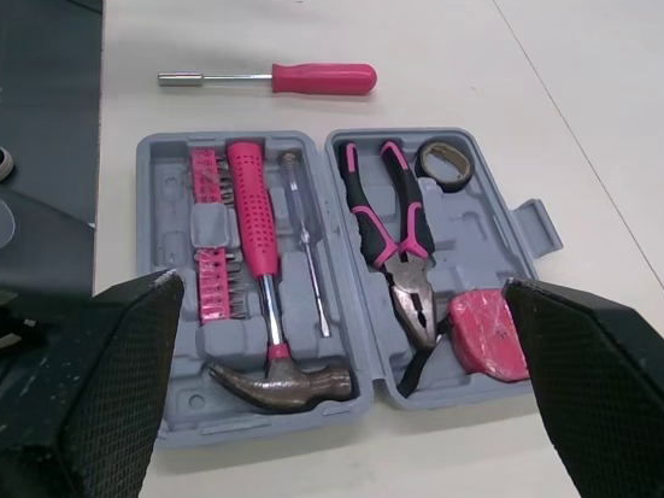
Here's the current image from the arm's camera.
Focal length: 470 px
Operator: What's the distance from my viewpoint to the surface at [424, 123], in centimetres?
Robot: 39.2 centimetres
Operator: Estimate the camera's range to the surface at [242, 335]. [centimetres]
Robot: 25.4 centimetres
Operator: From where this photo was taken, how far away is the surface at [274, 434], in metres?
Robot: 0.230 metres
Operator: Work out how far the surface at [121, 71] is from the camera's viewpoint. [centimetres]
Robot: 36.7 centimetres
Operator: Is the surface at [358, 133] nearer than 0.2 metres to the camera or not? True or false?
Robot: false
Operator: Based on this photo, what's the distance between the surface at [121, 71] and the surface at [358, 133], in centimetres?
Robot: 19.8 centimetres
